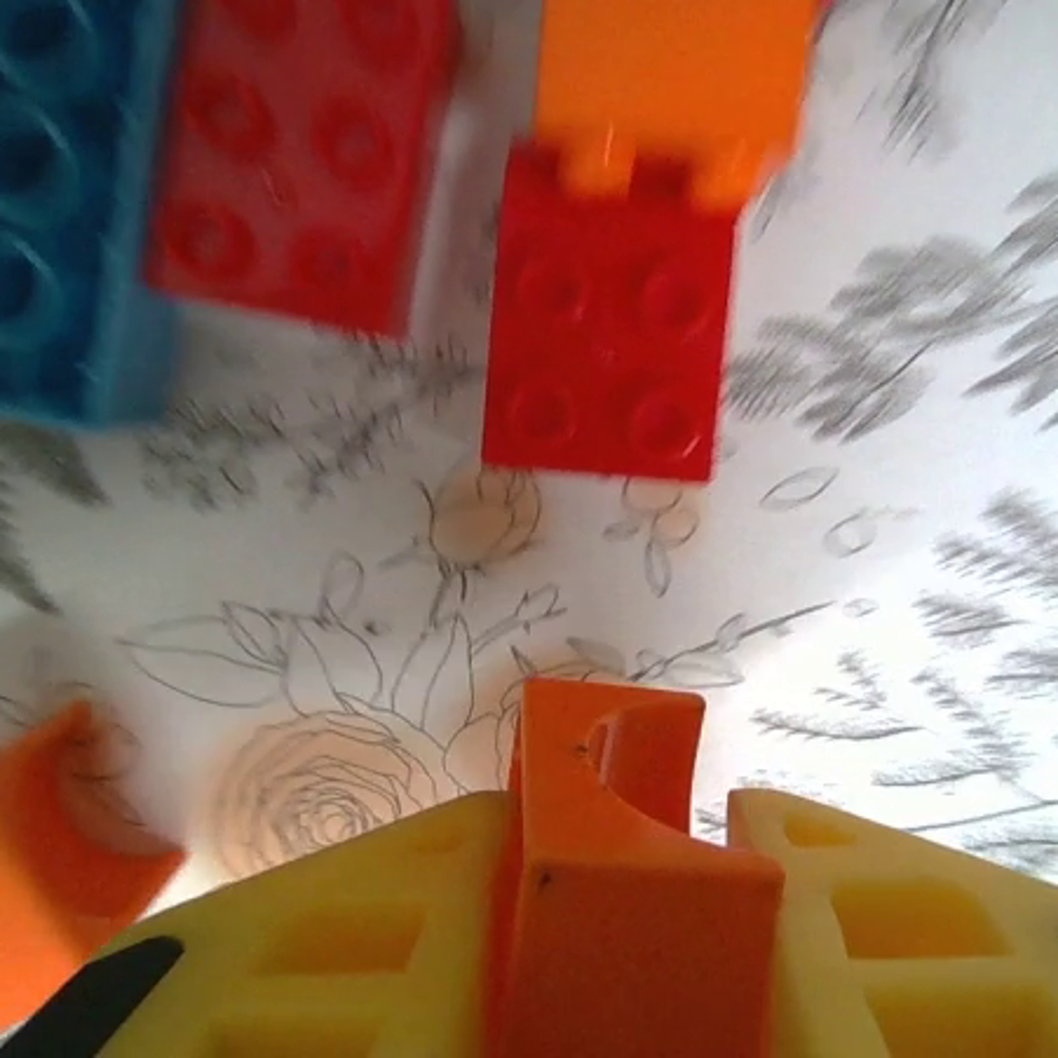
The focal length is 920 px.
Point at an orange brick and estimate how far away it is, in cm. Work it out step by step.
Position in the image: (679, 31)
Endpoints: (542, 54), (804, 72)
Span in the image = sqrt((804 - 542)**2 + (72 - 54)**2) = 263 px
Actual span ~ 3.1 cm
Distance = focal length * actual span / span in the image = 920 * 3.1 / 263 = 10.8 cm
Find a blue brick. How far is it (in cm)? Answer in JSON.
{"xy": [17, 308], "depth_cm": 11.7}
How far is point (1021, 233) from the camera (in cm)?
14.0
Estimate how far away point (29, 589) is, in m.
0.142
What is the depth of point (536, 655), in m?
0.146
